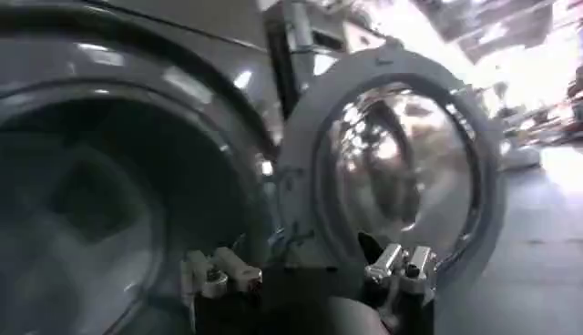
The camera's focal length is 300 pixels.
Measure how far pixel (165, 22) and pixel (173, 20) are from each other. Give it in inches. 0.7
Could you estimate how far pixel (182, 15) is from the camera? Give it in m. 0.494
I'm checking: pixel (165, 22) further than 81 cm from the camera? No.
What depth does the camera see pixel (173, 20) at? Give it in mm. 477
